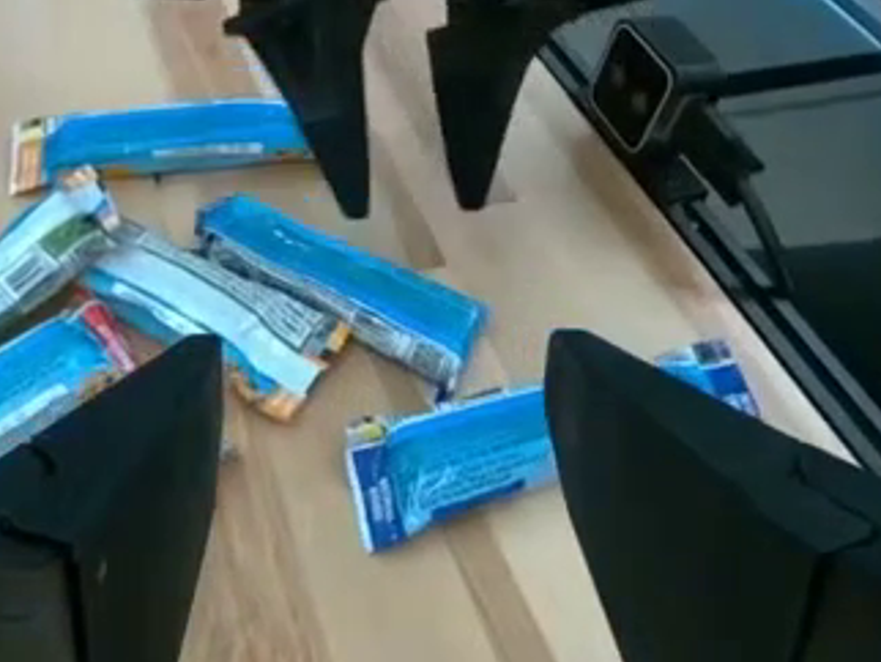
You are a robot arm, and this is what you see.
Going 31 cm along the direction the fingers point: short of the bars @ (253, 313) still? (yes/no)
no

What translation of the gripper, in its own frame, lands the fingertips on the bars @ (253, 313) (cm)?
The gripper should go 3.0 cm left, 7.9 cm down and 18.2 cm forward.

